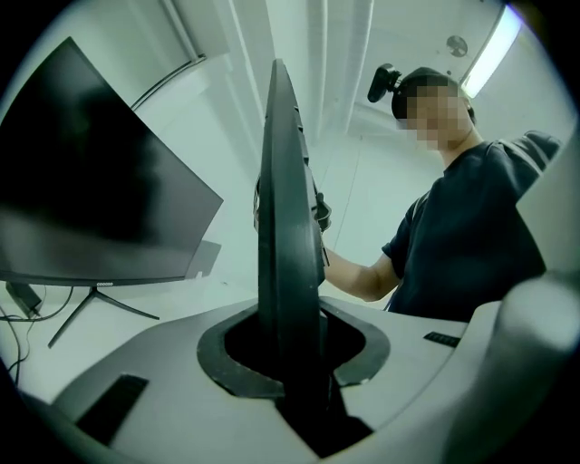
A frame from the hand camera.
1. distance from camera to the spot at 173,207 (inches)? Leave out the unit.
12.5
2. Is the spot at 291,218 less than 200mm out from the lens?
yes
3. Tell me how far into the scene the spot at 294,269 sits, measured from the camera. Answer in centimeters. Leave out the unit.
7.1
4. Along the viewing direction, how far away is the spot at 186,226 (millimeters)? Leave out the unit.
391
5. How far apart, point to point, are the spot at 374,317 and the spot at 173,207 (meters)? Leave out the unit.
0.475
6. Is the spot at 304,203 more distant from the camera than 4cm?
yes
